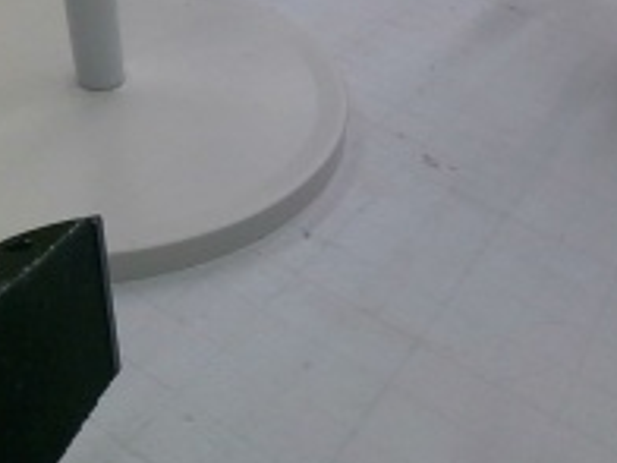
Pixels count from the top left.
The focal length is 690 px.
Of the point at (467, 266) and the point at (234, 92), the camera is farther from the point at (234, 92).
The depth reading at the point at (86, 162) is 25.2 cm.
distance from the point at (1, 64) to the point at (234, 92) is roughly 9.6 cm
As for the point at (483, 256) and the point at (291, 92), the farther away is the point at (291, 92).
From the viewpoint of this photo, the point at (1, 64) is 29.3 cm away.
